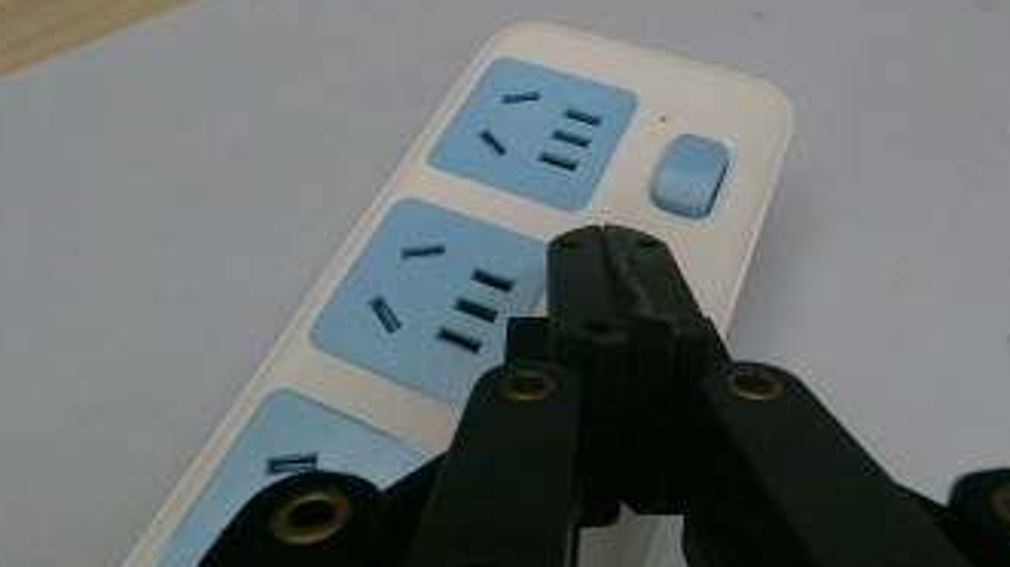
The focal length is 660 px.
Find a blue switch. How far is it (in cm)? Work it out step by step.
Position in the image: (688, 172)
Opposite edges: (660, 164), (719, 187)
Size in pixels = √((719 - 660)² + (187 - 164)²) = 63 px
Real size ≈ 1.2 cm
Distance = focal length · real size / size in pixels = 660 · 1.2 / 63 = 12.6 cm
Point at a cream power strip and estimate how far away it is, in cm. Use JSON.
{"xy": [703, 236], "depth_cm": 12.0}
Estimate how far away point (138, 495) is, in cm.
13.1
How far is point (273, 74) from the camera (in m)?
0.190
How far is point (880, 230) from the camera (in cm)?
15.2
